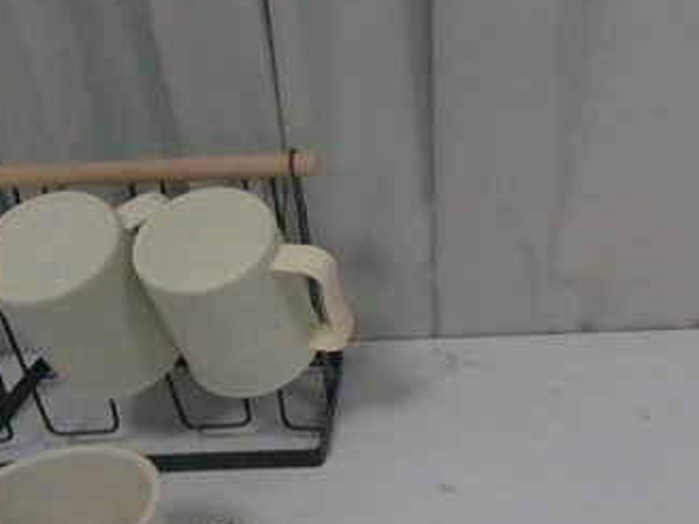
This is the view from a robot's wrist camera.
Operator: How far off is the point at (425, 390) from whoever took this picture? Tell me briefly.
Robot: Around 59.1 cm.
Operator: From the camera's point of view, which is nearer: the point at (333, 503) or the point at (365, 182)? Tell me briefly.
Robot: The point at (333, 503) is the nearer one.
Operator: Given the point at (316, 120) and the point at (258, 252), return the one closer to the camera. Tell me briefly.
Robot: Pretty sure it's the point at (258, 252).
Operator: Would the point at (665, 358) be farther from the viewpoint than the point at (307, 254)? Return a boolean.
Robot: true
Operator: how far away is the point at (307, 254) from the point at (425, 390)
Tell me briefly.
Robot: approx 18.5 cm
